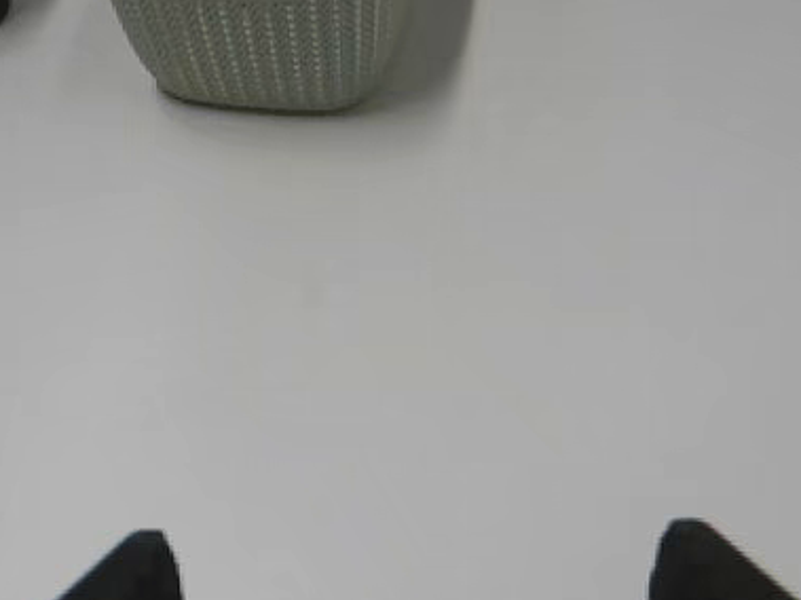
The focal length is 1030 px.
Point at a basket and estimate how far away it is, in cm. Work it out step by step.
Position in the image: (303, 47)
Endpoints: (119, 16), (404, 16)
Size in pixels = 404 - 119 = 285 px
Physical size ~ 13.6 cm
Distance = focal length * physical size / size in pixels = 1030 * 13.6 / 285 = 49.2 cm
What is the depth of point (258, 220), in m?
0.48
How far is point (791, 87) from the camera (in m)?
0.54
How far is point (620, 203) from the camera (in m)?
0.48
